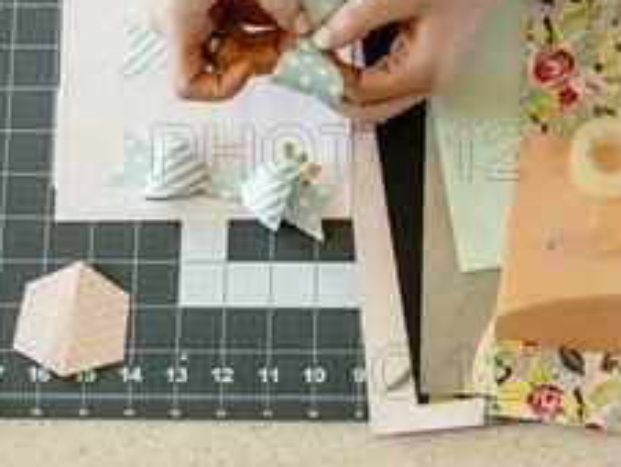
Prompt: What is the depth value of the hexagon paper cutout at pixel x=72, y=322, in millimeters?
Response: ~937 millimeters

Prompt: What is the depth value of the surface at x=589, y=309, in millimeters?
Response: ~927 millimeters

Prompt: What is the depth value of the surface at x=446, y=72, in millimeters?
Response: ~944 millimeters

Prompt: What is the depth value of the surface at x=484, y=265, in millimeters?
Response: ~941 millimeters

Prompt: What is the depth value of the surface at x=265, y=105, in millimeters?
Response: ~968 millimeters

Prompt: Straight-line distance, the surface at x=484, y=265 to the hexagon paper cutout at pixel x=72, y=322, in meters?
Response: ~0.229 meters

